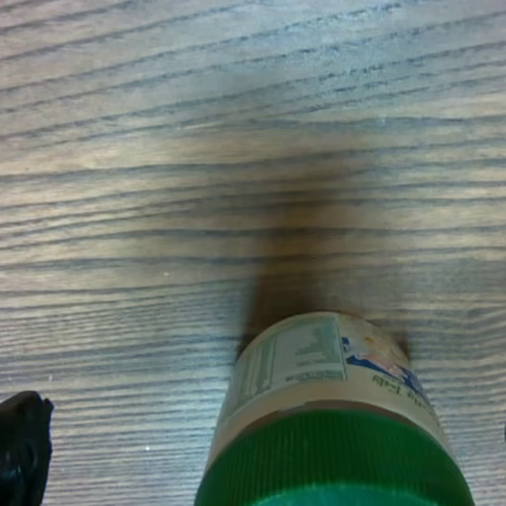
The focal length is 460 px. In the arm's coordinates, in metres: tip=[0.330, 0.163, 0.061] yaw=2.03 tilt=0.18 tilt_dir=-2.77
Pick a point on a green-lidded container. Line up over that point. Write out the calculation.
Green-lidded container: pixel (331, 440)
Spot straight below the gripper: (290, 418)
Error right in the image ≈ 0.009 m
Error up in the image ≈ -0.002 m
Image right, in the arm's axes = (cos(yaw), sin(yaw)) = (cos(2.03), sin(2.03)) = (-0.443, 0.896)
Image up, in the arm's axes = (-sin(yaw), cos(yaw)) = (-0.896, -0.443)
Move = error right × image right + error up × image up = 0.009 × (-0.443, 0.896) + (-0.002) × (-0.896, -0.443) = (-0.002, 0.009) m
Goal = tip + move = (0.330, 0.163) + (-0.002, 0.009) = (0.328, 0.172) m
Distance to move = √((-0.002)² + 0.009²) = 0.009 m
Lined up already (within 0.02 m)? 0.009 < 0.02, so yes
